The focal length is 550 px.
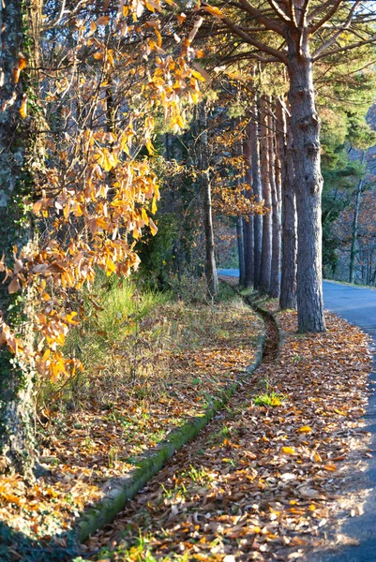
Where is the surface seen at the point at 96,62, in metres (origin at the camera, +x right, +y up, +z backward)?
(-1.39, 3.32, -8.29)

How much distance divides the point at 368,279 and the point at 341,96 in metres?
32.3

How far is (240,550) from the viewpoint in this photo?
11.6ft

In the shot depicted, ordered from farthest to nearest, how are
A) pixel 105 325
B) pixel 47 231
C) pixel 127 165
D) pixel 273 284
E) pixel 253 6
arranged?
1. pixel 273 284
2. pixel 253 6
3. pixel 105 325
4. pixel 47 231
5. pixel 127 165

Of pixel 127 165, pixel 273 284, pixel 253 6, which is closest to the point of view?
pixel 127 165

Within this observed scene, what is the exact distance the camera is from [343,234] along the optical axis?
45.5 metres

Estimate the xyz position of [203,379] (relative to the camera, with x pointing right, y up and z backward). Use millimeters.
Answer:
(229, -1511, -8352)

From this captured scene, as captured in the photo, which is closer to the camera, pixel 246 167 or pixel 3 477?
pixel 3 477

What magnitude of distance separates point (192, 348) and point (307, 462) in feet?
18.2

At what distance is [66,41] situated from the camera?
570cm

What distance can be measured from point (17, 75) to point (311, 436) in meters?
4.24

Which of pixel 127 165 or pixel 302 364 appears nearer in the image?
pixel 127 165

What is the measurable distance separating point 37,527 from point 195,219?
74.1 feet

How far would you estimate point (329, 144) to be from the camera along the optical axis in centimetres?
2372

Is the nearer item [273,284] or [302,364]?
[302,364]

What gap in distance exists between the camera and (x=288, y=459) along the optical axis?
495cm

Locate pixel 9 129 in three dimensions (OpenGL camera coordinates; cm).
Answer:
(-144, 123, -443)

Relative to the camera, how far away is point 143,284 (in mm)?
14516

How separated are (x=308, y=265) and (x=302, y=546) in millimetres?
7971

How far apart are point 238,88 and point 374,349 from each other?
9.24 m

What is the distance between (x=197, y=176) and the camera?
758 inches

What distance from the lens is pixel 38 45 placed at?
4879 mm

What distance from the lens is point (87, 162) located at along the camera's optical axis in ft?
14.0
